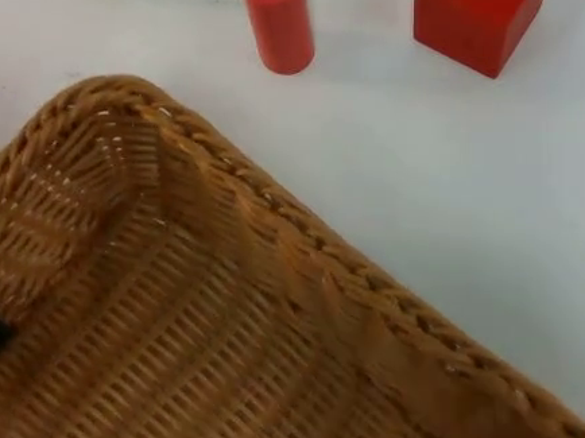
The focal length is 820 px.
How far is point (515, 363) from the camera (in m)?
0.379
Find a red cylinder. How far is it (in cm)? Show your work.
Position in the image: (279, 20)
Edges: (251, 25), (308, 16)
Apparent size = sqrt((308 - 251)^2 + (25 - 16)^2) = 58 px
Physical size: about 2.8 cm
Depth = focal length * physical size / apparent size = 820 * 2.8 / 58 = 39.6 cm
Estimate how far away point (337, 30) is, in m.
0.435
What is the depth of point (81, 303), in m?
0.385
